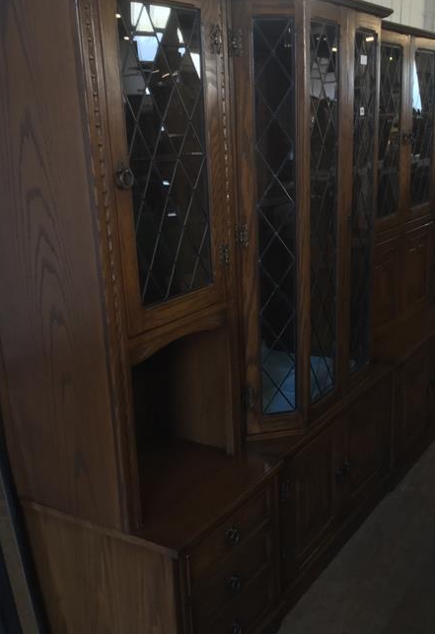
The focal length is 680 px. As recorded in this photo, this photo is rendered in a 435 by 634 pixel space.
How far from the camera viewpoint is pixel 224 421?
193 centimetres

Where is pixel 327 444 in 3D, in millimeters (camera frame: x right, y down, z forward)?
(365, 420, 2216)

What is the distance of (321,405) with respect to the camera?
218 cm

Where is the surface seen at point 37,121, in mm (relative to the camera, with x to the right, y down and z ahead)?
(-360, -392, 1373)

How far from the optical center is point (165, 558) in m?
1.53

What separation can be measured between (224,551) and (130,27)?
125cm

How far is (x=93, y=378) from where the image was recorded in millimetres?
1466

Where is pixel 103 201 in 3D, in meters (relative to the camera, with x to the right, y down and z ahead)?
(-0.23, -0.23, 1.34)

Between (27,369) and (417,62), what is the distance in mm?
2192

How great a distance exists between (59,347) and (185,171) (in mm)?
497

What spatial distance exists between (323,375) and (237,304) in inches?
20.6

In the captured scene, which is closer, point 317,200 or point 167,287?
point 167,287

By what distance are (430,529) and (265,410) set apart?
96 centimetres

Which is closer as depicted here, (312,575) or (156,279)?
(156,279)

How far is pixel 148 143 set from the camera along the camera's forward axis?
1.46m

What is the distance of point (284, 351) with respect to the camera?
2056mm

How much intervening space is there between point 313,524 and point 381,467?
0.60m

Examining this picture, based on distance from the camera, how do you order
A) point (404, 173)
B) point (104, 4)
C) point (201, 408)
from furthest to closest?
point (404, 173)
point (201, 408)
point (104, 4)

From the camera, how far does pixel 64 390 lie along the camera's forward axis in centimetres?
153

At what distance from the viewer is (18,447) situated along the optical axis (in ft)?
5.44

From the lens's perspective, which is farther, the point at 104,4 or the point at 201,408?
the point at 201,408

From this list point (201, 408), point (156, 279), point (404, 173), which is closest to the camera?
point (156, 279)

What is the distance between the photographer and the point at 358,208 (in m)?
2.32
